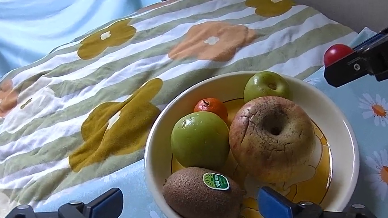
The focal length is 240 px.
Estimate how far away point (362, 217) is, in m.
0.079
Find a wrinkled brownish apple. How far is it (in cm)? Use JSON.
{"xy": [272, 139], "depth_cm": 16.7}
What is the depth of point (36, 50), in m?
1.141
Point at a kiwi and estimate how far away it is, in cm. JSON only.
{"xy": [203, 196], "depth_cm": 16.9}
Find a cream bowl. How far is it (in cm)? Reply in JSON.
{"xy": [351, 158], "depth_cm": 17.4}
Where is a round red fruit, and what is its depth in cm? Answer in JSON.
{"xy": [336, 54], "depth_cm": 15.6}
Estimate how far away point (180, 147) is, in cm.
20.1
